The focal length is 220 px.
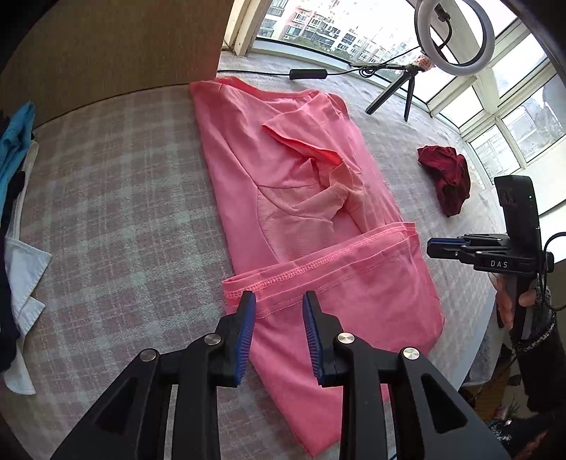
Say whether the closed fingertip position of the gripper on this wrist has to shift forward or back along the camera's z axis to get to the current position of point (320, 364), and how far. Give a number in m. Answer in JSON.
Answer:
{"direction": "back", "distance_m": 0.063}

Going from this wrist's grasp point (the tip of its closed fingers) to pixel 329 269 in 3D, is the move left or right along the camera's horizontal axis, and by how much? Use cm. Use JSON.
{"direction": "right", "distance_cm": 4.3}

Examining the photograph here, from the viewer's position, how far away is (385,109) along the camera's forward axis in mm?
434

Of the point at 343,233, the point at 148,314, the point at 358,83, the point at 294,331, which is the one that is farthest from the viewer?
the point at 358,83

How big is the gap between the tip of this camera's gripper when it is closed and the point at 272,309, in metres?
0.036

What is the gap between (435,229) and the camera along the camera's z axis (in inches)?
12.63

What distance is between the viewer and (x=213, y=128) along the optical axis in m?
0.198

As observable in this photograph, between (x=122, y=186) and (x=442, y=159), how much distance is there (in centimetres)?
55.5

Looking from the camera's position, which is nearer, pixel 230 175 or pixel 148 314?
pixel 148 314

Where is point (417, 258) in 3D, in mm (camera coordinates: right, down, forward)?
(180, 26, 241)

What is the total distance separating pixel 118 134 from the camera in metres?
0.166

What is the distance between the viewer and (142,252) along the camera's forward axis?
146 mm

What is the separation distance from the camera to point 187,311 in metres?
0.146

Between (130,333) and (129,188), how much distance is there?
124mm

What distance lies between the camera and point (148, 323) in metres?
0.131

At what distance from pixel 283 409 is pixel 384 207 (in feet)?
0.812

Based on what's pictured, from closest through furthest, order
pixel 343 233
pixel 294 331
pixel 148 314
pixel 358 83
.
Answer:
pixel 148 314, pixel 294 331, pixel 343 233, pixel 358 83

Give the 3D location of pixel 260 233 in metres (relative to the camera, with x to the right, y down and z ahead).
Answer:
(-0.016, -0.004, 0.177)

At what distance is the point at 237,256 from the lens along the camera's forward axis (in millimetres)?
169

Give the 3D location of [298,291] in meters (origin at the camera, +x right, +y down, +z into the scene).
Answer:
(0.015, 0.042, 0.169)

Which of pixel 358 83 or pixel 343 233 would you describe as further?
pixel 358 83

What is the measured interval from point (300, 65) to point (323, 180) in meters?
0.339

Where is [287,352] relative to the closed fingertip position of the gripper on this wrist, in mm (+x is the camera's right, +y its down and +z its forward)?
(6, 53, 21)

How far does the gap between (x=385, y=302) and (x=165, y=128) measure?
30.0 centimetres

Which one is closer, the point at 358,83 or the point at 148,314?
the point at 148,314

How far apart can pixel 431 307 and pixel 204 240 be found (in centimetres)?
28.1

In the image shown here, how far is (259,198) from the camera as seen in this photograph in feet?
0.617
